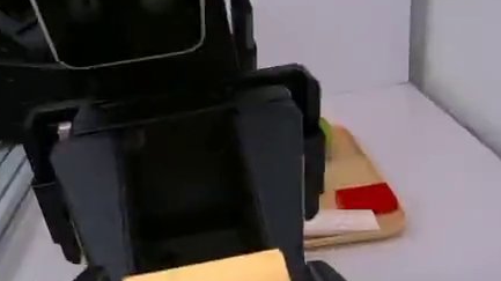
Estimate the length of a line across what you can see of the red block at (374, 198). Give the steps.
True size: about 6.9 cm
Endpoints: (336, 198), (396, 198)
Apparent size = 396 - 336 = 60 px
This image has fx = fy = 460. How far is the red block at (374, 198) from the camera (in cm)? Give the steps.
Distance from the camera = focal length * true size / apparent size = 460 * 6.9 / 60 = 52.9 cm
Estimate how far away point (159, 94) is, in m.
0.153
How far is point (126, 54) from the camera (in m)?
0.128
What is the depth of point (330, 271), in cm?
8.5
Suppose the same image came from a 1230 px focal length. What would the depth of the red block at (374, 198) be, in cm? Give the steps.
Distance from the camera = focal length * true size / apparent size = 1230 * 6.9 / 60 = 141.4 cm
